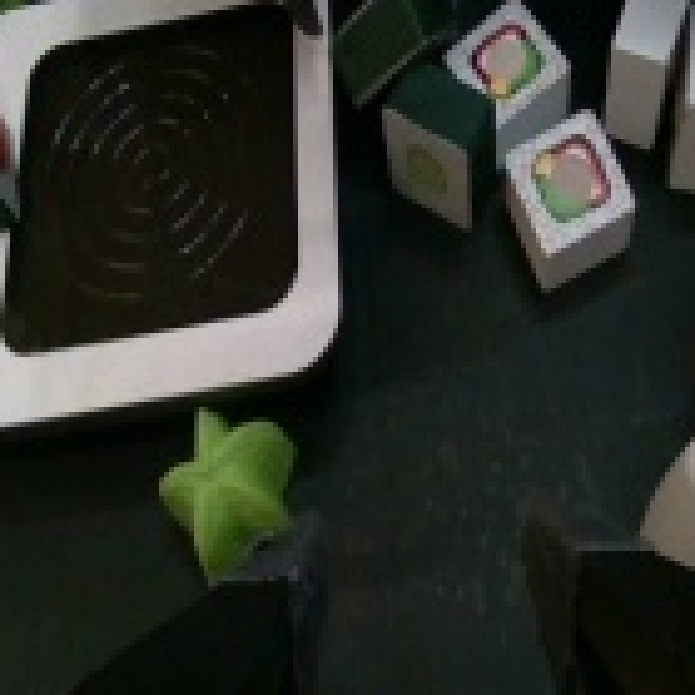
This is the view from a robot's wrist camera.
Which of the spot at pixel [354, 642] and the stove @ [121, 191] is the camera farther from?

the stove @ [121, 191]

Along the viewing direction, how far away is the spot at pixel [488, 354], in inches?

about 11.6 in

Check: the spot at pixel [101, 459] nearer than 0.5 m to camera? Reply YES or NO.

YES

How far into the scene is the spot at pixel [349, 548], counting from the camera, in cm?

about 27.3 cm

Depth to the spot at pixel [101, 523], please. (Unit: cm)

about 29.3 cm

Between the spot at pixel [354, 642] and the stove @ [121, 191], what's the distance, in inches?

about 6.4 in

